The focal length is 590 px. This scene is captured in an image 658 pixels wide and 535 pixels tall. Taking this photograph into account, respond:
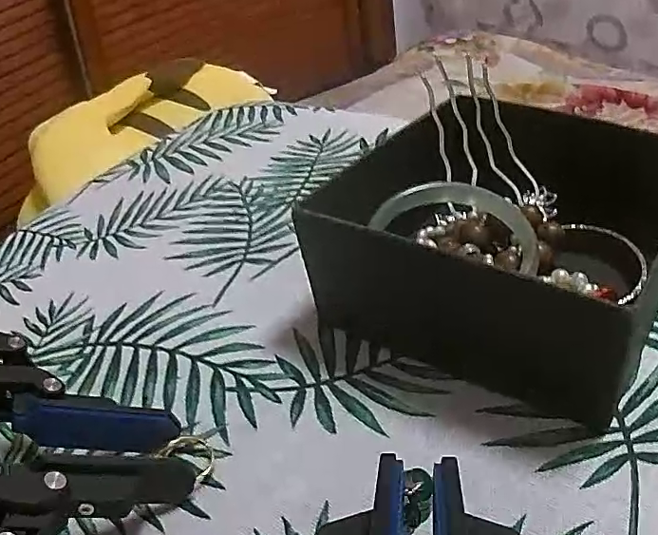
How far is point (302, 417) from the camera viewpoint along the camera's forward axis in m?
0.208

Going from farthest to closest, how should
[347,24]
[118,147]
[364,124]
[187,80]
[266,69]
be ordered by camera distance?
[347,24]
[266,69]
[187,80]
[118,147]
[364,124]

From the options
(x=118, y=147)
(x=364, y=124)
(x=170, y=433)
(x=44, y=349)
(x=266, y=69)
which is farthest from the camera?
(x=266, y=69)

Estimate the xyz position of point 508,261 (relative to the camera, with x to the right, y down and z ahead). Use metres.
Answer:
(0.073, -0.003, 0.233)

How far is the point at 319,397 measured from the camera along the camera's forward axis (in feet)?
0.705

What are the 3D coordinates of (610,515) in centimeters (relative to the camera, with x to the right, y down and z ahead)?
(8.4, 7.5, 15.1)

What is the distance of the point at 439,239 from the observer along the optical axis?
9.91 inches

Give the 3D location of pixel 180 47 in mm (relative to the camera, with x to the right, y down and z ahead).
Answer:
(-282, -407, 1011)

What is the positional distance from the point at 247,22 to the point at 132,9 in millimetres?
277

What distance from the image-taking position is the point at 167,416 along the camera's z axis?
199 millimetres

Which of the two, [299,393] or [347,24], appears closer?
[299,393]

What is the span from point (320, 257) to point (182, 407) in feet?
0.264

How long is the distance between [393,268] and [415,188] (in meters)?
0.065

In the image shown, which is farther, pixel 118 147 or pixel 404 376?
pixel 118 147

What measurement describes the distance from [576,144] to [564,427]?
0.138 m

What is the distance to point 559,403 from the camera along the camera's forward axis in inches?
7.11

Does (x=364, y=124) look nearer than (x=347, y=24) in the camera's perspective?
Yes

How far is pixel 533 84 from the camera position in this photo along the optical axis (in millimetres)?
1202

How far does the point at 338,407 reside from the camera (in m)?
0.209

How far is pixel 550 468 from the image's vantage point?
170 mm

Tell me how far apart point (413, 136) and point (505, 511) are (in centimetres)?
16.9

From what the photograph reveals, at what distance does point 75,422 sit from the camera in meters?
0.182

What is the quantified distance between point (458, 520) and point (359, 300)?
0.436 feet
